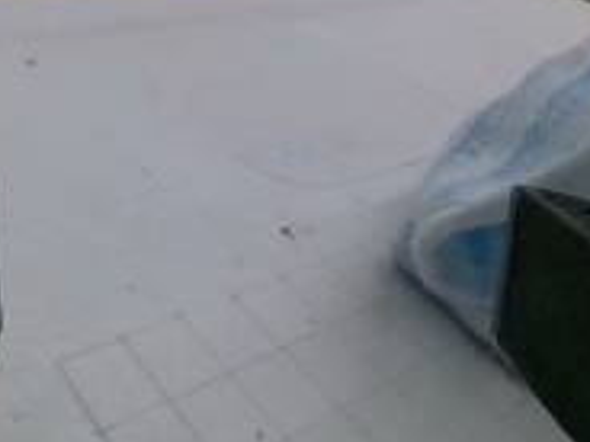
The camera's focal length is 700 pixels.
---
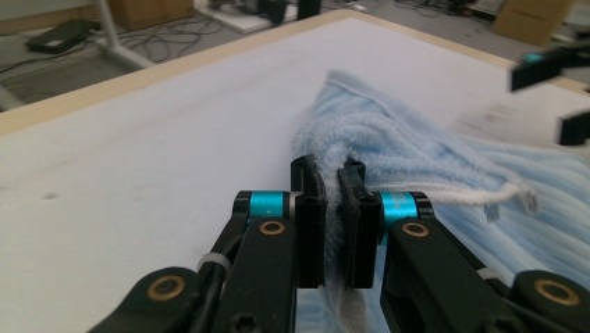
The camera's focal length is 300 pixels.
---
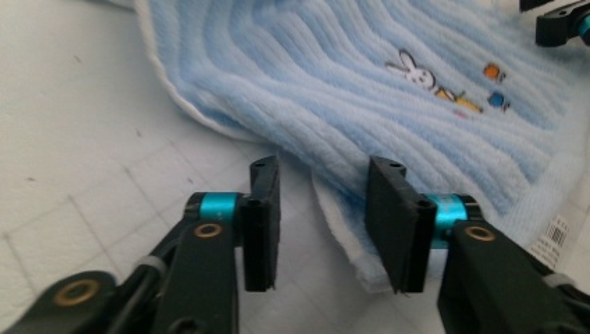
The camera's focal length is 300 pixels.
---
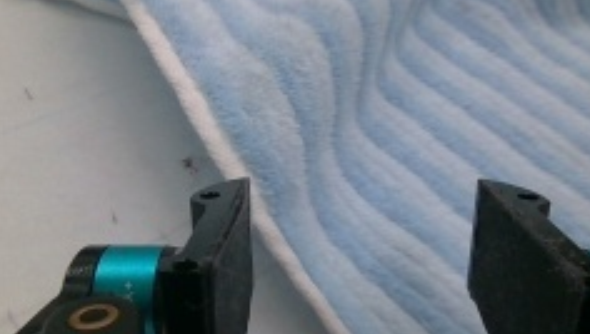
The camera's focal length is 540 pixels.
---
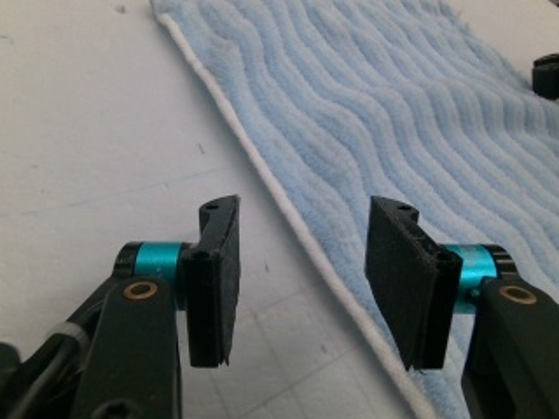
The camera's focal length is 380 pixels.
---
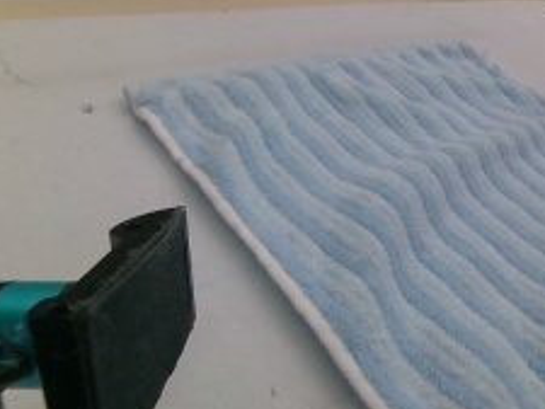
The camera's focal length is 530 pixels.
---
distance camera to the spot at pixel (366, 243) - 8.3 inches
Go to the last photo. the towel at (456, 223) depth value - 9.0 inches
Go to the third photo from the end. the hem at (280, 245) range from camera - 4.8 inches
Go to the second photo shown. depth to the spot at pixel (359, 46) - 17.6 inches
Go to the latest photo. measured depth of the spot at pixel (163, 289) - 3.6 inches
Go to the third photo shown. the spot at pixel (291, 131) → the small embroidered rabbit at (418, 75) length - 4.1 inches
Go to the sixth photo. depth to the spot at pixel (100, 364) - 2.7 inches
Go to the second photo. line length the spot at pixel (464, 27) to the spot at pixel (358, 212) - 128.9 inches
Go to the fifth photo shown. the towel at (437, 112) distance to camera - 8.8 inches
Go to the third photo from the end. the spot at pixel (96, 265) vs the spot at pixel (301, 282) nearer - the spot at pixel (96, 265)
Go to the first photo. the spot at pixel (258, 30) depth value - 16.2 inches
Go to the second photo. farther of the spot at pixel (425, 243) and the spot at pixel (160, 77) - the spot at pixel (160, 77)
